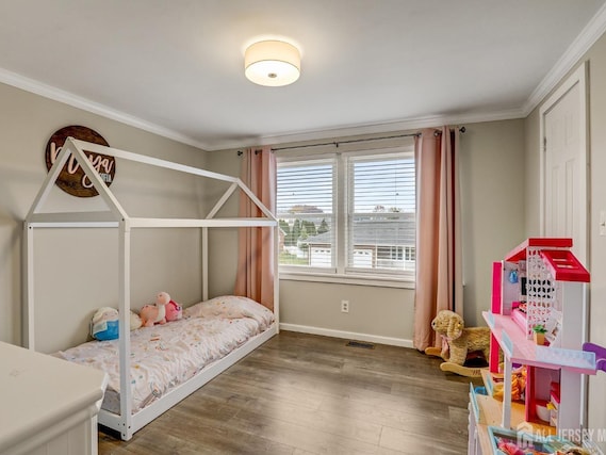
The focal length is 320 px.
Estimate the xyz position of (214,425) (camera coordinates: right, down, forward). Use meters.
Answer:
(-0.57, 1.27, 2.00)

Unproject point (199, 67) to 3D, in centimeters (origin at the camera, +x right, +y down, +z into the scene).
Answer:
(-70, -108, 212)

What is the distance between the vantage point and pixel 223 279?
4.10 metres

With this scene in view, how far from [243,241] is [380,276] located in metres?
1.68

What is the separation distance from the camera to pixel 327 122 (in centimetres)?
331

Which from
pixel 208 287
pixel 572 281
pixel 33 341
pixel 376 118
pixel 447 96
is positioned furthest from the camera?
pixel 208 287

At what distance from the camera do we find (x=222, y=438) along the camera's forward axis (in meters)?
1.88

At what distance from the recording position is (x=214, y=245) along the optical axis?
13.6ft

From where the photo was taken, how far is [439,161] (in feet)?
10.4

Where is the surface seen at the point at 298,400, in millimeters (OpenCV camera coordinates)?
(-36, 1261, 2315)

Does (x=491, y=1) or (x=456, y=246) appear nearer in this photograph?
(x=491, y=1)

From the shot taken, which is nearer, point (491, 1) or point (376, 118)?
point (491, 1)

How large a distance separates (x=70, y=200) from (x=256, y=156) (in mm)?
1978

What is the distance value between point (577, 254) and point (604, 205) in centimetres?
39

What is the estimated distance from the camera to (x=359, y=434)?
6.44 ft

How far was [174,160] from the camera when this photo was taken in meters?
3.67

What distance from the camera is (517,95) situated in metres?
2.68

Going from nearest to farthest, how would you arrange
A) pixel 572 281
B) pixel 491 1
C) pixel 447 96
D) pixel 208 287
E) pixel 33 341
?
pixel 572 281 → pixel 491 1 → pixel 33 341 → pixel 447 96 → pixel 208 287

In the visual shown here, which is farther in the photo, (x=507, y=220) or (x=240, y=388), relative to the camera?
(x=507, y=220)

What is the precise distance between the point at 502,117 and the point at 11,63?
12.8ft

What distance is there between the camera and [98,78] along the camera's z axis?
223 cm

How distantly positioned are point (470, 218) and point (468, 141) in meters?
0.75

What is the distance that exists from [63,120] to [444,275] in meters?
3.60
